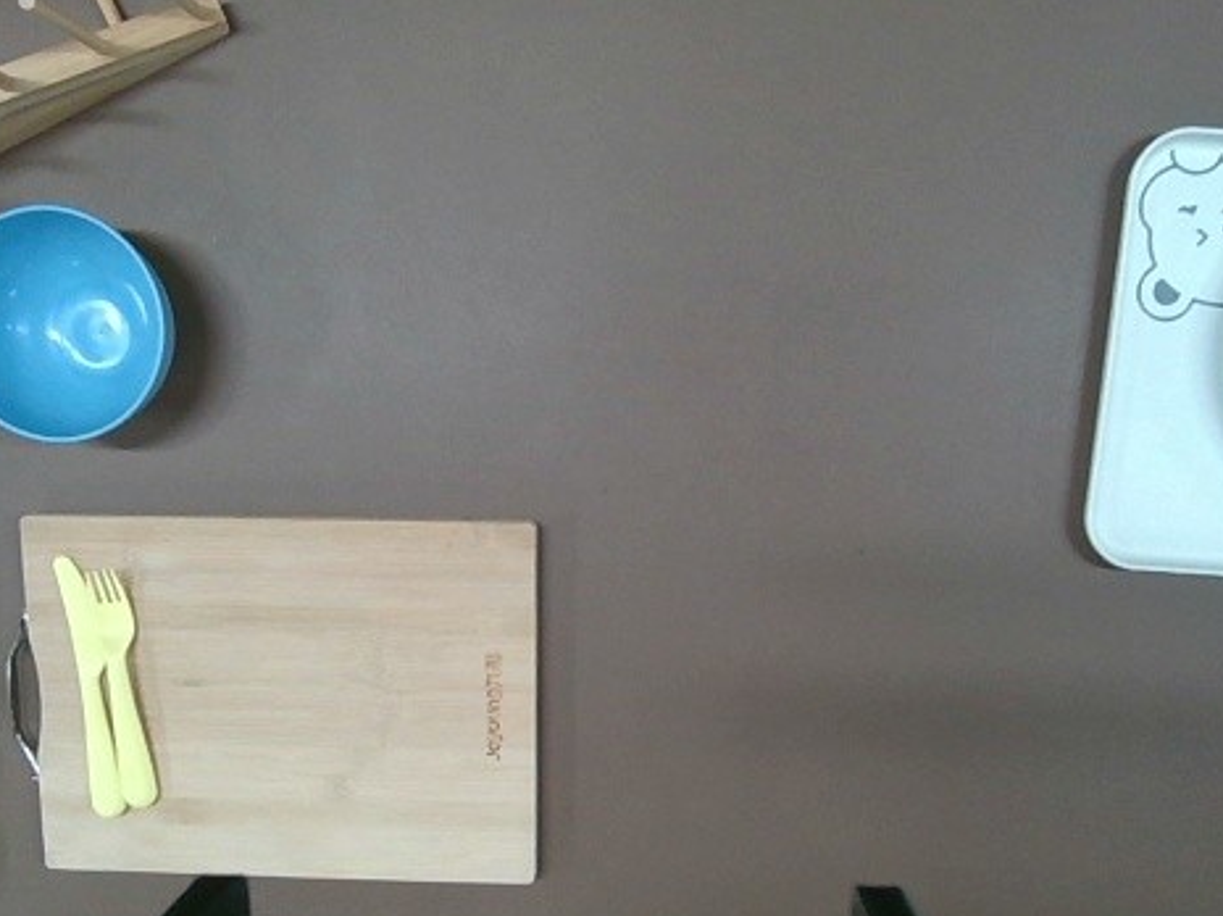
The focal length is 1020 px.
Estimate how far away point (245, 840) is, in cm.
67.0
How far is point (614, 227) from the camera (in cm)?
62.4
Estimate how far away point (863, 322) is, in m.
0.628
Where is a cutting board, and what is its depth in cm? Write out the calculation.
Pixel: (335, 669)
Endpoints: (40, 695), (535, 703)
Apparent size = √((535 − 40)² + (703 − 695)²) = 495 px
Physical size ≈ 32.3 cm
Distance from the camera = focal length × physical size ÷ apparent size = 1020 × 32.3 ÷ 495 = 66.6 cm
